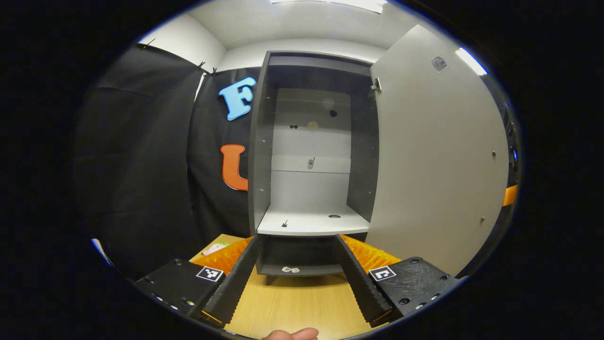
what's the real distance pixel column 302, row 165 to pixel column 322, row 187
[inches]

5.6

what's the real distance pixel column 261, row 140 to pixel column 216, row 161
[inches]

24.6

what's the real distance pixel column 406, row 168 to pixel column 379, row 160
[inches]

5.3

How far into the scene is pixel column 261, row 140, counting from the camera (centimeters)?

40.5

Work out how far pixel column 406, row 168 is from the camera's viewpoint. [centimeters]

26.6

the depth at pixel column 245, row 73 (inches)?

33.4

